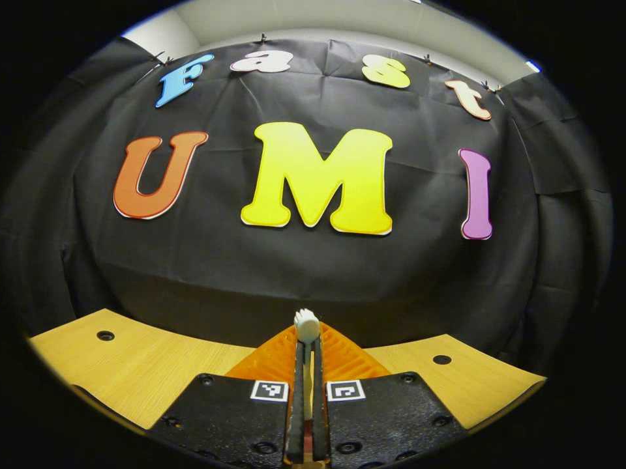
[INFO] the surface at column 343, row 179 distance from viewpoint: 46 centimetres.
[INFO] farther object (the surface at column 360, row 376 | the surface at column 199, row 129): The surface at column 199, row 129.
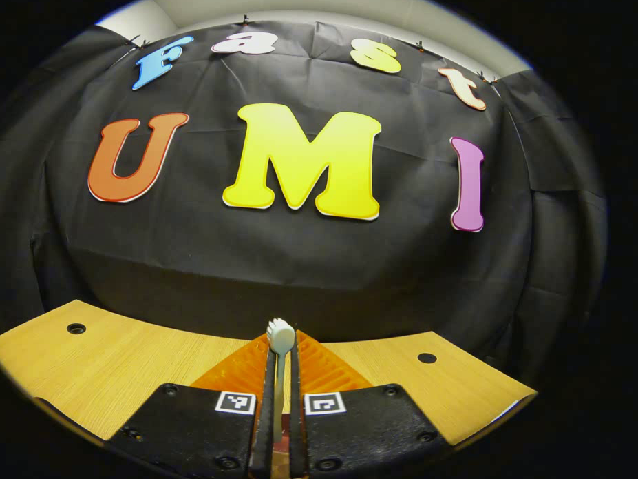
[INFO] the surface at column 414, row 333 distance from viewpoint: 53 centimetres.
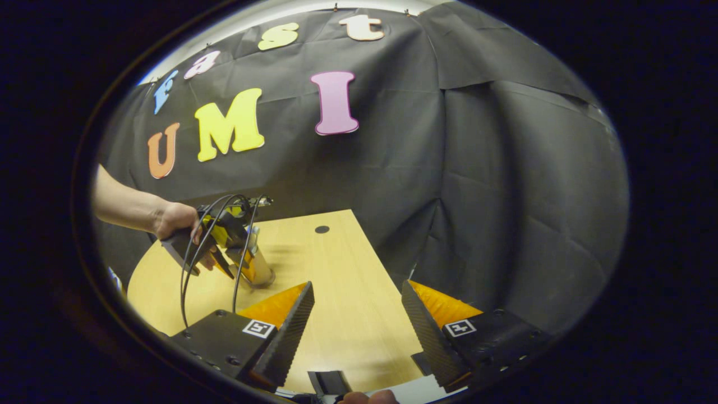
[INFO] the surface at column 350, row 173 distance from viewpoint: 70 centimetres.
